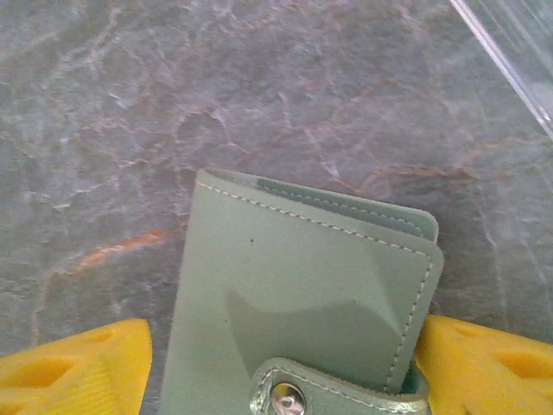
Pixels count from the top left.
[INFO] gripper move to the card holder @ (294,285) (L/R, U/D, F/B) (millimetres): 3 to the right, 19 up, 4 back
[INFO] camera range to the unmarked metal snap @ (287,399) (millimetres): 75
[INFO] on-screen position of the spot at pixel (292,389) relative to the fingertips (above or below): below
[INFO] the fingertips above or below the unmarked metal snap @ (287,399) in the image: above
